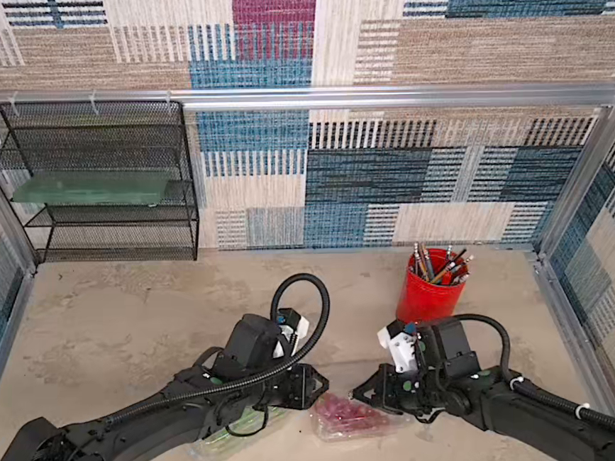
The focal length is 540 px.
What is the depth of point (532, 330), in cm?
110.0
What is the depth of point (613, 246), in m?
1.04
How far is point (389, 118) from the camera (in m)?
1.03
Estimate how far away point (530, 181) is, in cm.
114.2
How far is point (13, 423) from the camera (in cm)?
96.9
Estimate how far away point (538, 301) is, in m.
1.14
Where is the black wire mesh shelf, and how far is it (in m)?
(109, 183), 1.003 m
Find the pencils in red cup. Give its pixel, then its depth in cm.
(455, 270), 98.5 cm
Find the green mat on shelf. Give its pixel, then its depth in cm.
(49, 188), 99.3 cm
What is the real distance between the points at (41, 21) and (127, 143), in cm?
25.5
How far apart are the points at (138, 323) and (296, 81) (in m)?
0.58
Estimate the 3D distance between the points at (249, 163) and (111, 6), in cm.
37.4
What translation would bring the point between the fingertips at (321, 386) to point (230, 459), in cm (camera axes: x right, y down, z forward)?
-15.1, 13.4, 5.6
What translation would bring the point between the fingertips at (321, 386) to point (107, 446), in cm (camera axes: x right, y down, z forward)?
-23.5, 0.0, -36.6
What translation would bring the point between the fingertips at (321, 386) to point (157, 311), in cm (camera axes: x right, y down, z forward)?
-32.2, -11.6, 27.8
